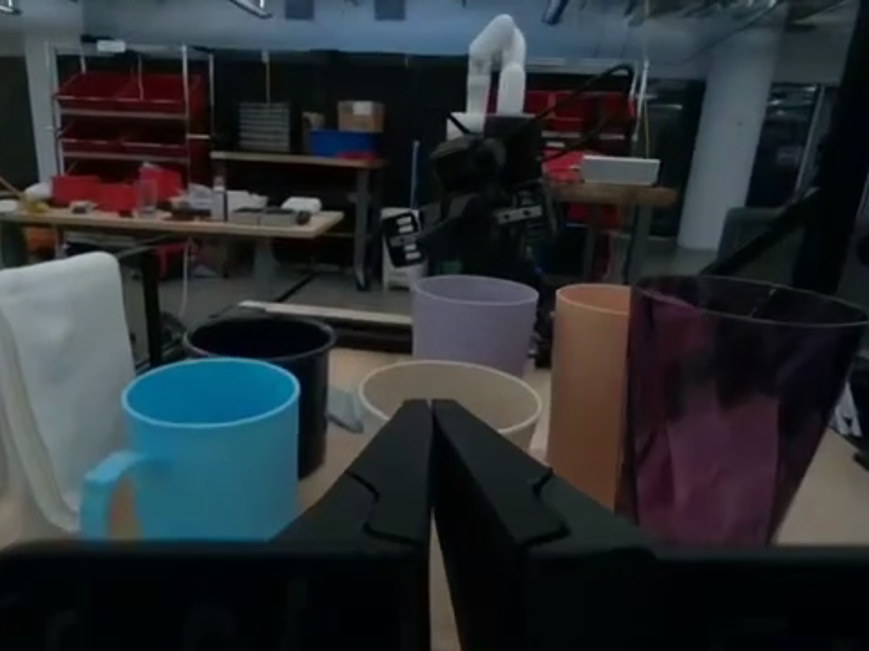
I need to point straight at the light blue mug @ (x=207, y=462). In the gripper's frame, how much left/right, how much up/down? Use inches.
Left by 3.6 in / down by 3.6 in.
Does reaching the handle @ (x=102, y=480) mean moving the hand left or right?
Left.
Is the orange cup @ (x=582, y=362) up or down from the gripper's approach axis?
Down.
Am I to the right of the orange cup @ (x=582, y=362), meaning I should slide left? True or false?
False.
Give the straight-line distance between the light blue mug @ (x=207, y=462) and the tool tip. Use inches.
7.2 in.
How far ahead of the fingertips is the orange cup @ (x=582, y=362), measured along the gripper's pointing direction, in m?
0.230 m.
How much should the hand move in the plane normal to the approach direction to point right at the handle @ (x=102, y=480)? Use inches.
Left by 5.0 in / down by 3.3 in.
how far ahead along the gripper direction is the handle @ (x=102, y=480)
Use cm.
10.8 cm.
